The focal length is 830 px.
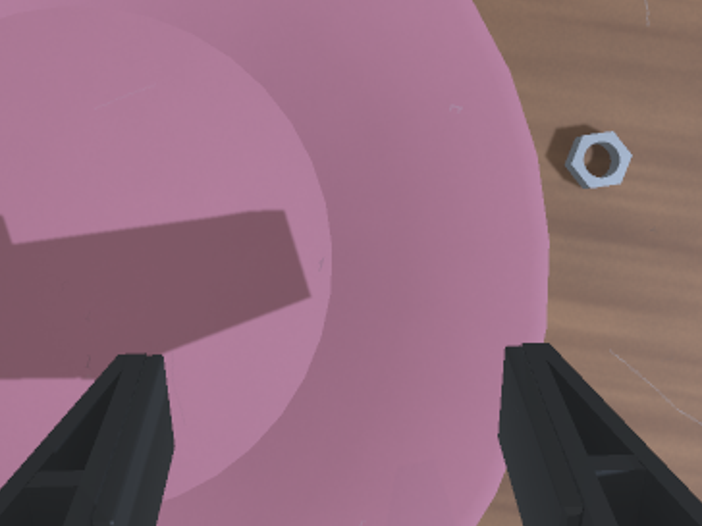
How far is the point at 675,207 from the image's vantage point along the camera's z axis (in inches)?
6.09

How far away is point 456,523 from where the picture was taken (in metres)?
0.140

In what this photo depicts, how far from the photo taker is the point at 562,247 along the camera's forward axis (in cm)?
15.5

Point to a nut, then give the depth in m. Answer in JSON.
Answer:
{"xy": [614, 151], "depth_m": 0.151}

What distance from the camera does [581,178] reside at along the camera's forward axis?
0.491 ft

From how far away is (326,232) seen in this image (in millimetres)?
151

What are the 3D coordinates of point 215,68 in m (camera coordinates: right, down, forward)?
(-0.025, -0.035, 0.148)

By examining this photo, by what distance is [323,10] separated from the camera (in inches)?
5.52

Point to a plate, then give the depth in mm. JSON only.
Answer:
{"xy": [97, 176], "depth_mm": 150}

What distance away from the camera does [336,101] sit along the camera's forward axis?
14.5 cm

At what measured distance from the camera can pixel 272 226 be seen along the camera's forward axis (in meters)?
0.151

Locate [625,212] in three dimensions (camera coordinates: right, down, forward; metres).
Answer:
(0.051, -0.009, 0.155)
